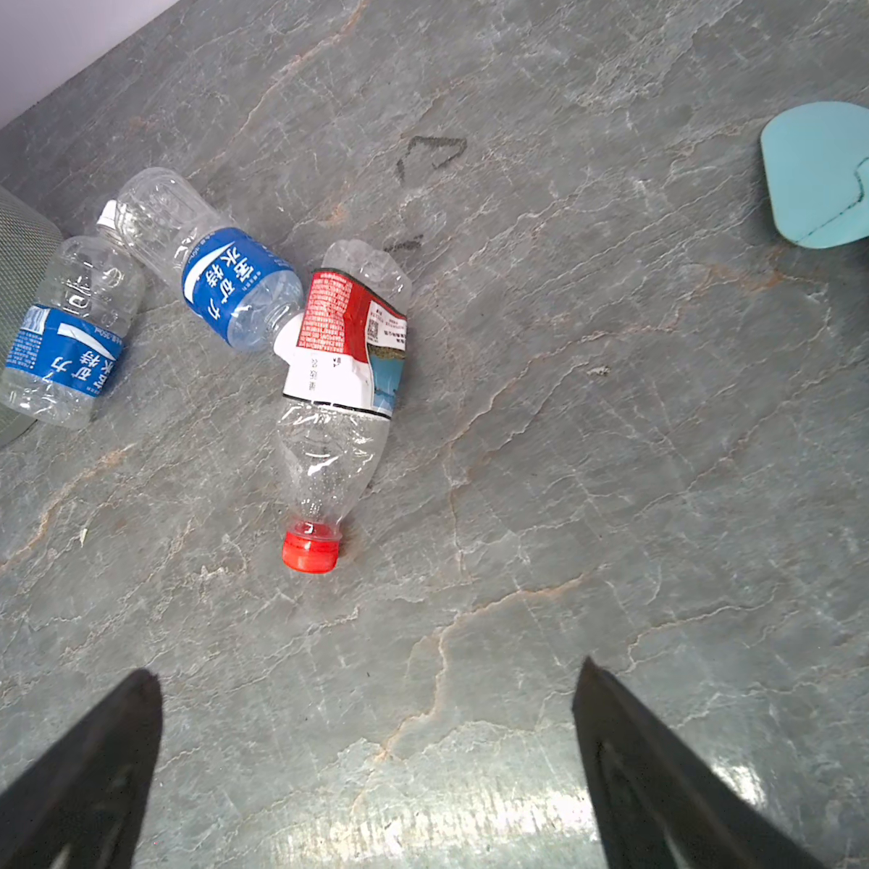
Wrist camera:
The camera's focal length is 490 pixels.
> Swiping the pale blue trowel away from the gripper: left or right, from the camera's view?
right
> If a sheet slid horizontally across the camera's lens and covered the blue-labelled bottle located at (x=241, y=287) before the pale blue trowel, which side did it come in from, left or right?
left
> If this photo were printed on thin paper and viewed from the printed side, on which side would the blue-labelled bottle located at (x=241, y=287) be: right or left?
left
